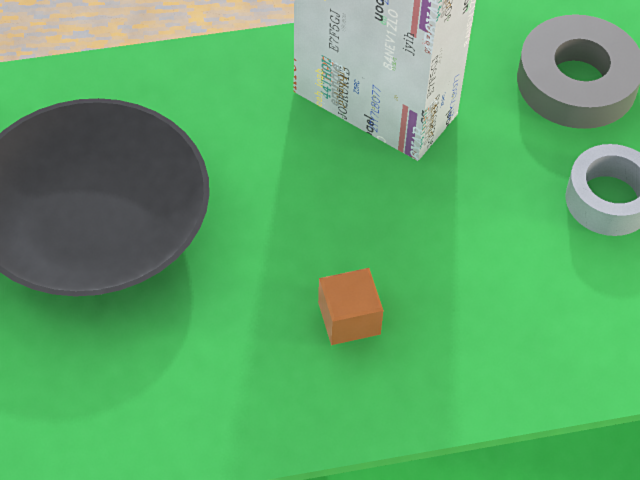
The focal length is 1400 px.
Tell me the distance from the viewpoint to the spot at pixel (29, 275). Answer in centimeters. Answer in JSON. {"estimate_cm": 71.1}
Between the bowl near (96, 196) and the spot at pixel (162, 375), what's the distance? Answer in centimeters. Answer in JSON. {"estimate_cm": 11.4}
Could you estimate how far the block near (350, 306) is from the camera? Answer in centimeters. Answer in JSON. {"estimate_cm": 69.2}
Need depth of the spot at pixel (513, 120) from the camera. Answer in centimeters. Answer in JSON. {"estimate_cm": 79.3}
